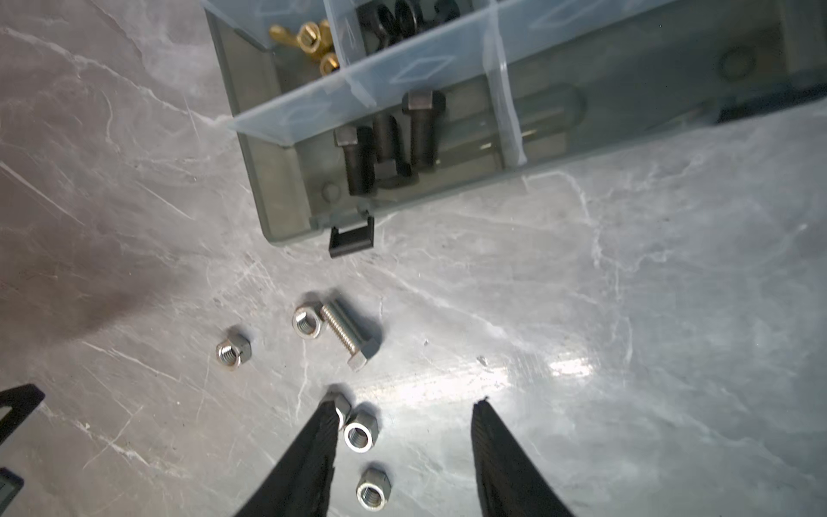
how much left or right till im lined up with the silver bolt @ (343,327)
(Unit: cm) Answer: left: 4.7
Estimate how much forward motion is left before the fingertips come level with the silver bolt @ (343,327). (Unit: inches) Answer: 4.1
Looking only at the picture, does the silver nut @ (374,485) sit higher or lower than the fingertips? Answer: Lower.
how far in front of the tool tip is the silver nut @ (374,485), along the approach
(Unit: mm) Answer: 63
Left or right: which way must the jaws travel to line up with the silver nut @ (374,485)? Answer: left
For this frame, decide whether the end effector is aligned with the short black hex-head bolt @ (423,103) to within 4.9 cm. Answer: No.
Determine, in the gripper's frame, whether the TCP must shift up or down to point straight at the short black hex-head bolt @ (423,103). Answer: up
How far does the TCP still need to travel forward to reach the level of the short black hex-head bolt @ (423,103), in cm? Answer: 12.5
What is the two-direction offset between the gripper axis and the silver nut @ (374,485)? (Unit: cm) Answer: left: 2.5; down: 16.3
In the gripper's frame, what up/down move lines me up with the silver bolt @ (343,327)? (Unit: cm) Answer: down: 5.2
